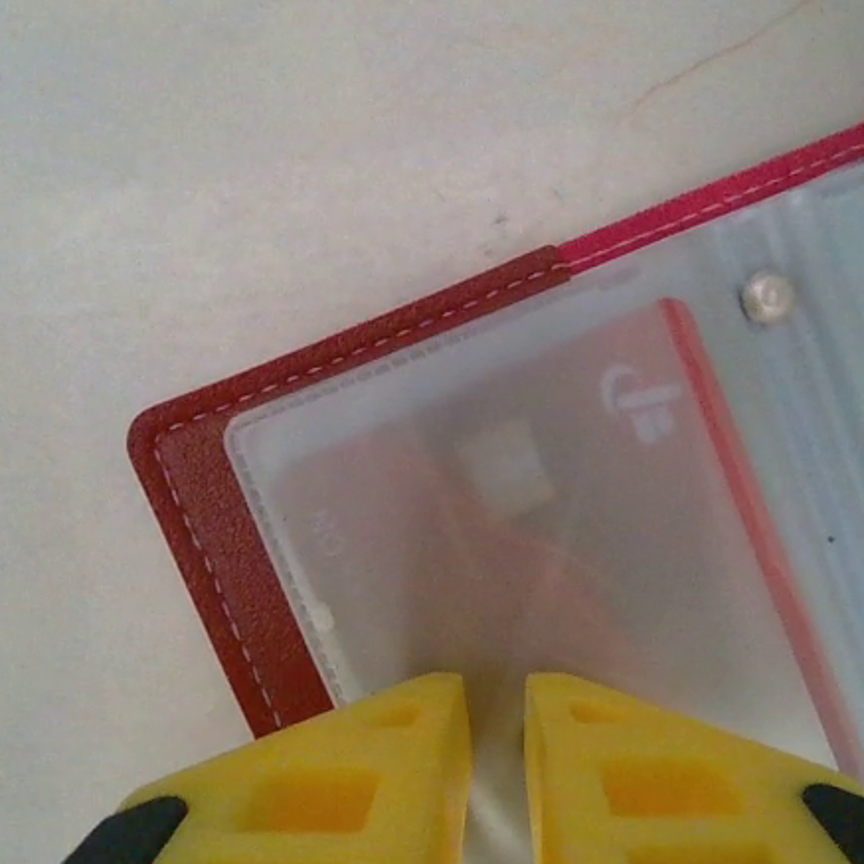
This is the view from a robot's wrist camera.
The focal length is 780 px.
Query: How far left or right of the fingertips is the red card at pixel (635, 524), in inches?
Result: 0.7 inches right, more or less.
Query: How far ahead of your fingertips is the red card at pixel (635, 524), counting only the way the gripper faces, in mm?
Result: About 17 millimetres along the axis.
